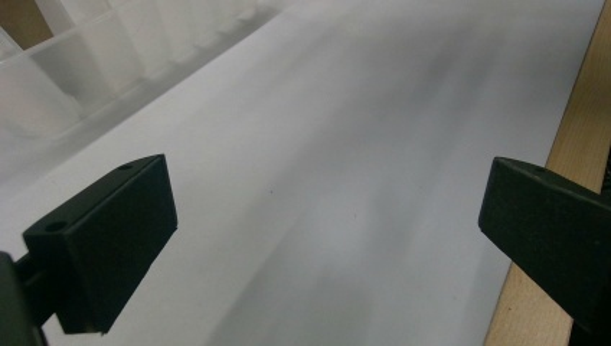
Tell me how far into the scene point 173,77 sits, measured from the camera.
22.5 centimetres
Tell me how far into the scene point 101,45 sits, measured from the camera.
18.1 centimetres
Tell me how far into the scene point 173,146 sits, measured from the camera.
18.4 centimetres
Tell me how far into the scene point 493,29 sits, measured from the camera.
25.3 centimetres
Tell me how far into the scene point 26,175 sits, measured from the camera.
17.4 centimetres
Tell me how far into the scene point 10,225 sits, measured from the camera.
15.5 centimetres
